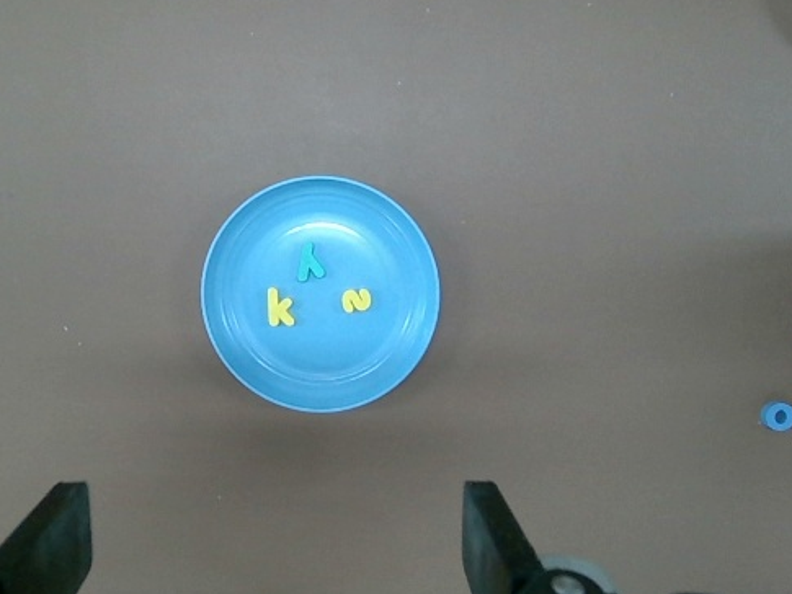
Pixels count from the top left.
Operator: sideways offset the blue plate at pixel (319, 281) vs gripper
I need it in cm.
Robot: 1.0 centimetres right
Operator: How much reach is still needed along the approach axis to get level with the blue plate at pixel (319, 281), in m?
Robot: 0.381 metres
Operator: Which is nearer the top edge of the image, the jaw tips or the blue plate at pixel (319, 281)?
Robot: the blue plate at pixel (319, 281)
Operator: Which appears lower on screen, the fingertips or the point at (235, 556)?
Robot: the point at (235, 556)
